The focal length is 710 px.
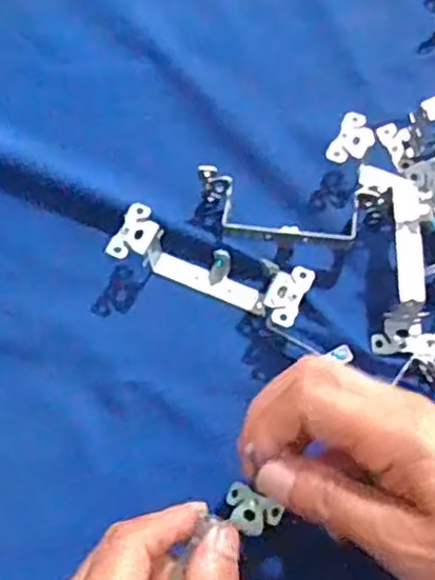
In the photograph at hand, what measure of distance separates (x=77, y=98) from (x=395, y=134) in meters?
0.194

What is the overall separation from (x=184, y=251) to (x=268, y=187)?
0.062 meters

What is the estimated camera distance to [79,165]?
0.427m

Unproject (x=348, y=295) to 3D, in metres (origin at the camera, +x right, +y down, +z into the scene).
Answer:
(0.072, 0.003, 0.388)

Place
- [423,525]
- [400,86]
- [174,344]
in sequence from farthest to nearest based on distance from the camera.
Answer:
[400,86]
[174,344]
[423,525]

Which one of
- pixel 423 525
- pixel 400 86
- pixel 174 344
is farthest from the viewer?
pixel 400 86

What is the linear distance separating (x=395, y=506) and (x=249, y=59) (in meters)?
0.299

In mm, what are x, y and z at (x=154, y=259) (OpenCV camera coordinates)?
(-35, -17, 402)

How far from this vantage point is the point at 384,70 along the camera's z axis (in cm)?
44.3

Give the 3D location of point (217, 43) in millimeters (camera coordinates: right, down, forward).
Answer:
(0, -155, 459)

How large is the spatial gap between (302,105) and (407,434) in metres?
0.243

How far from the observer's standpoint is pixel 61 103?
1.463ft

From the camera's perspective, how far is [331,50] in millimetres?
457

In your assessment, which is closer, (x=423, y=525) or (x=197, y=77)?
(x=423, y=525)

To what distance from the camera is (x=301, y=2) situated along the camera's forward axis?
47.1cm

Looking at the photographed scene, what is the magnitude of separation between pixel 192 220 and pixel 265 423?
0.525 ft

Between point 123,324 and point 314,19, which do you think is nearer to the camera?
point 123,324

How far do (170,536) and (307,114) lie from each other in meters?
0.267

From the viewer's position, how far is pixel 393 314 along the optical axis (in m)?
0.373

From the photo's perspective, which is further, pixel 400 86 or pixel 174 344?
pixel 400 86

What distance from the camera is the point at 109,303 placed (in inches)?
15.57

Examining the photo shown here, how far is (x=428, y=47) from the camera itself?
17.39 inches

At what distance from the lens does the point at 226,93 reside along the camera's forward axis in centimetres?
44.5
